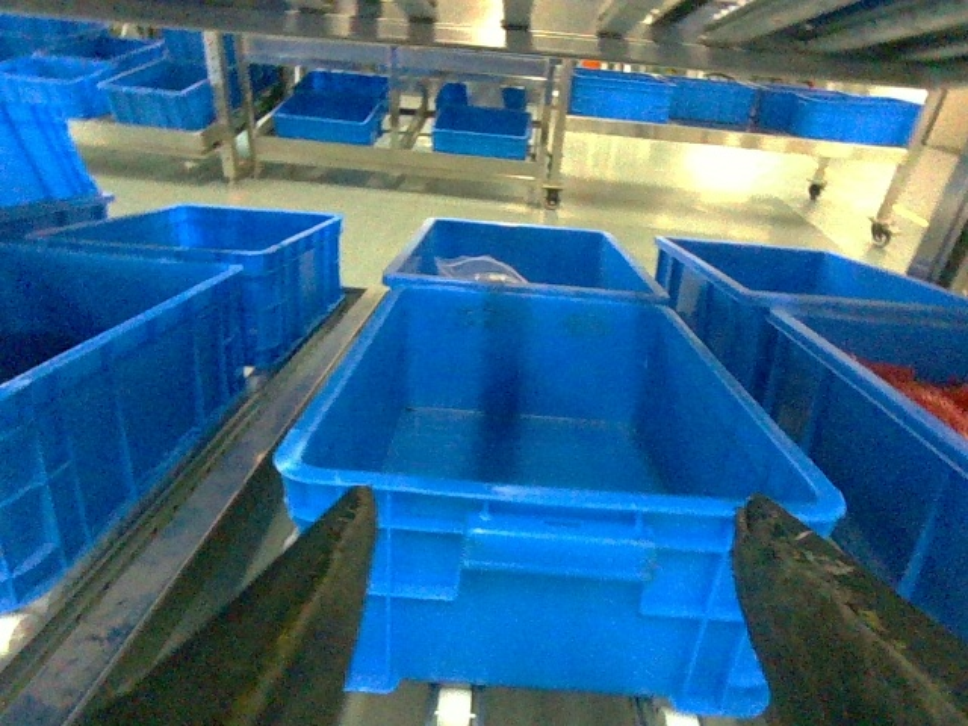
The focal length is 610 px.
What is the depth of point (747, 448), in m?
0.436
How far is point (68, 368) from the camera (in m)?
0.440
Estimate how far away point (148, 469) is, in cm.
56.2
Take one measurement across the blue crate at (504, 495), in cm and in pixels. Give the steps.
Physical span ≈ 29.7 cm
Endpoints: (284, 481), (838, 518)
Span in pixels = sqrt((838 - 284)^2 + (518 - 481)^2) = 555 px
